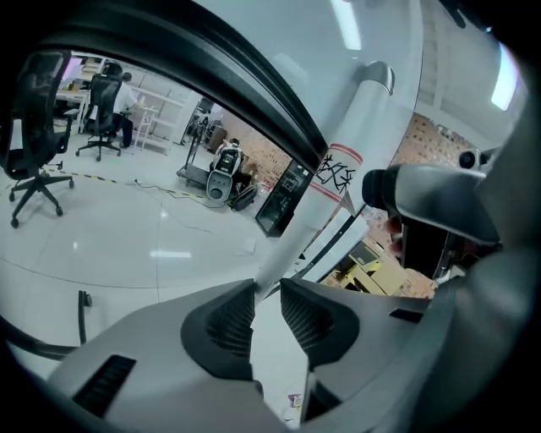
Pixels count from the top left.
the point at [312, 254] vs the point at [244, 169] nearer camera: point at [312, 254]
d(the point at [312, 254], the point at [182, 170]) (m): 1.8
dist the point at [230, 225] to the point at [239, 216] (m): 0.3
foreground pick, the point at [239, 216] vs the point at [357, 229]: point at [357, 229]
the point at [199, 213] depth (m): 1.3
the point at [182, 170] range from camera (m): 1.4
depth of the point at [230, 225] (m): 1.4
